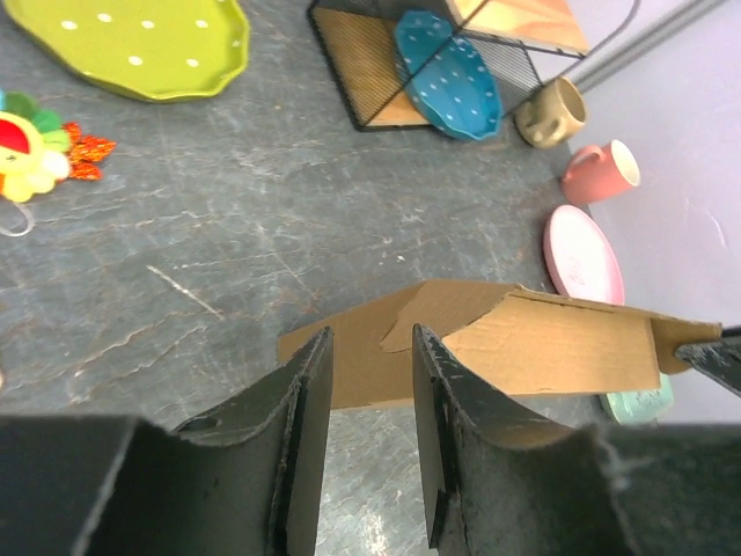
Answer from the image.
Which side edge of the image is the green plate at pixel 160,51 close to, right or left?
left

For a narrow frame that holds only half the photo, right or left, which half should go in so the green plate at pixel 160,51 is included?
left

